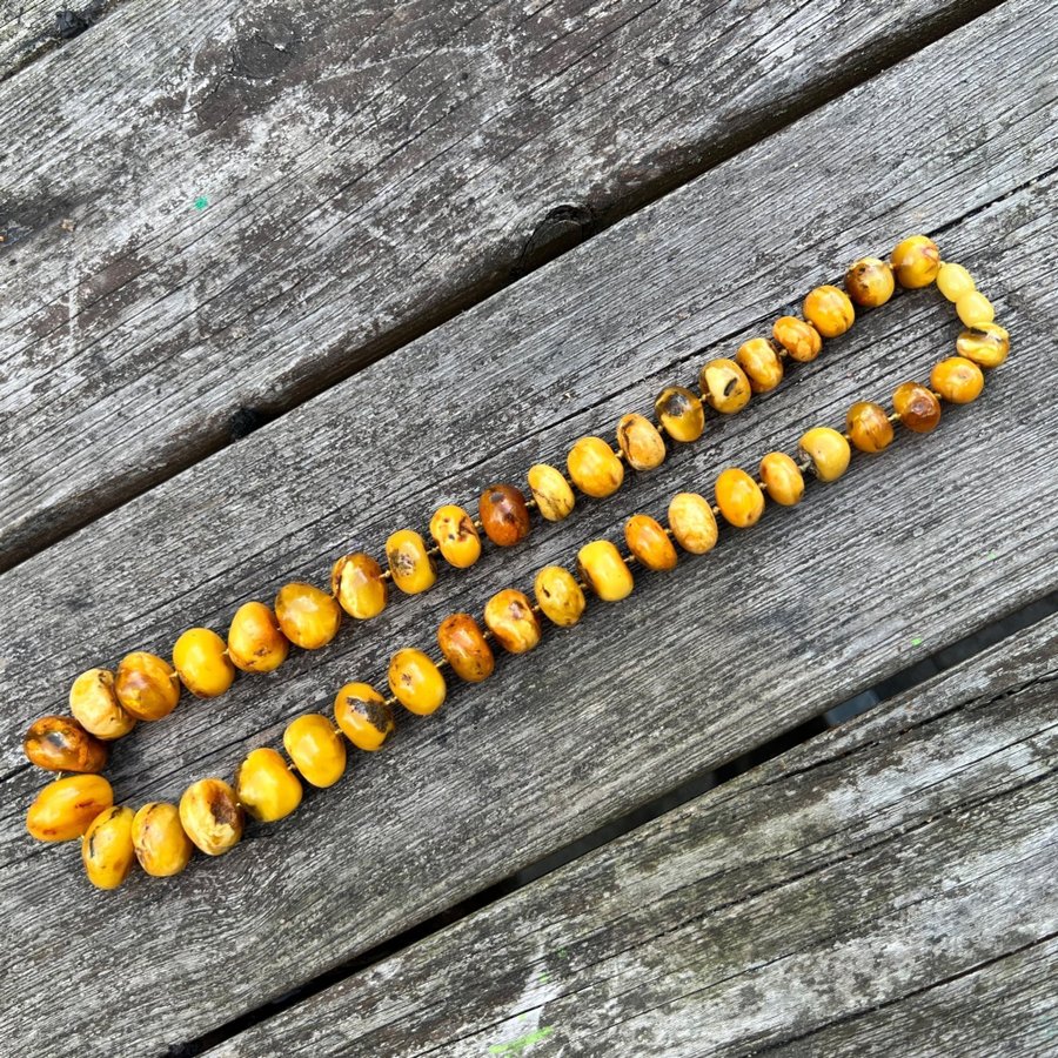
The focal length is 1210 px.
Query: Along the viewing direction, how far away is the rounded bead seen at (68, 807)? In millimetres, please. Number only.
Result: 319
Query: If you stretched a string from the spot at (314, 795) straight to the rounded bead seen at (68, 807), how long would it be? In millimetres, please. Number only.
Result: 64
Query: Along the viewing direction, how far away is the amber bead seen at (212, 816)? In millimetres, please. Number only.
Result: 313
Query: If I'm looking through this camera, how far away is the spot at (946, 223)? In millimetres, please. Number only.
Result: 336
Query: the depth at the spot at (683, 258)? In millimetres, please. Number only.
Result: 341
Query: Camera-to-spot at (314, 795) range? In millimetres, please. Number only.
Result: 332
